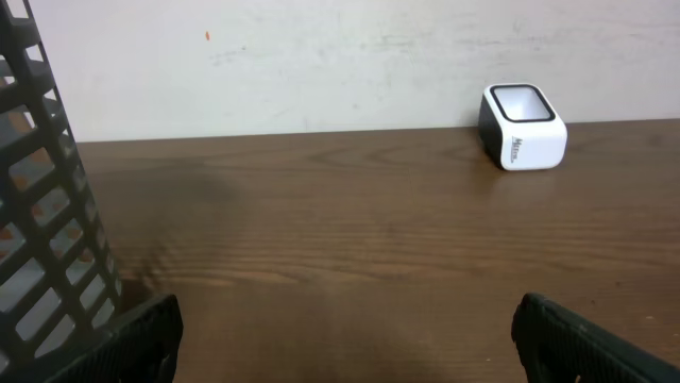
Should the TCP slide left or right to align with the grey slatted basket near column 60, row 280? Left, judging by the image.
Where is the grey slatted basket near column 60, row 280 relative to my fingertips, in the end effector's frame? Shift 154mm to the left, 53mm down and 75mm forward.
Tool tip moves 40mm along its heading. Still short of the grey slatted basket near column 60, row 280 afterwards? Yes.
